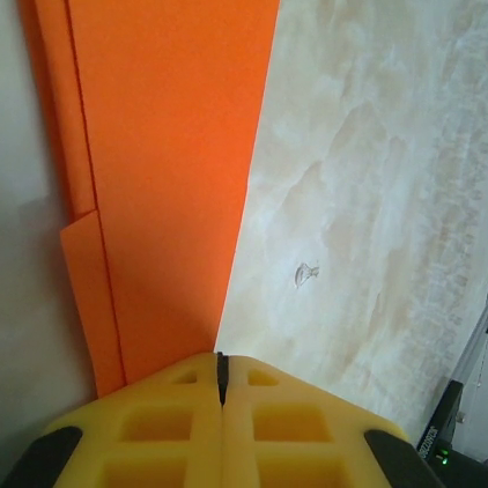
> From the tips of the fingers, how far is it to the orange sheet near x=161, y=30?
2.7 inches
